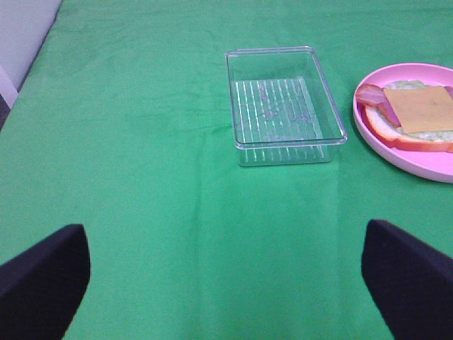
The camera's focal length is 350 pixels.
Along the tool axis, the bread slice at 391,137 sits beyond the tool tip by 0.32 metres.
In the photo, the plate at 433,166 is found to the right of the gripper.
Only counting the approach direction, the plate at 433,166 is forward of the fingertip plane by 0.30 metres.
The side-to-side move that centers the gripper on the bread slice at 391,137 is 0.22 metres right.
